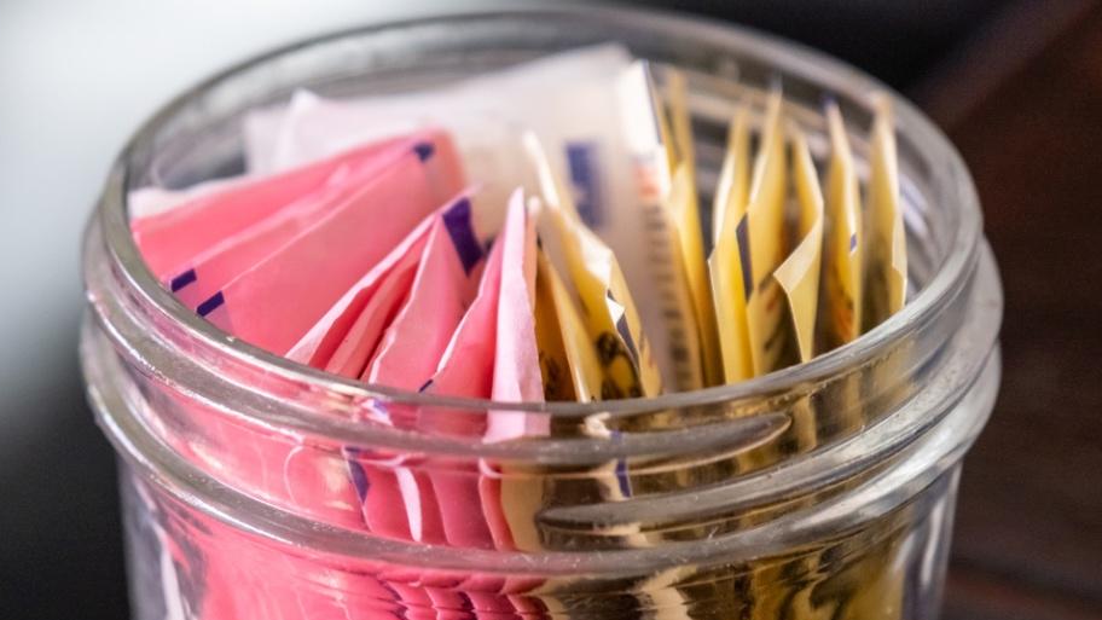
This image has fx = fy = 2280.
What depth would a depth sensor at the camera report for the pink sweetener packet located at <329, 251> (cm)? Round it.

21

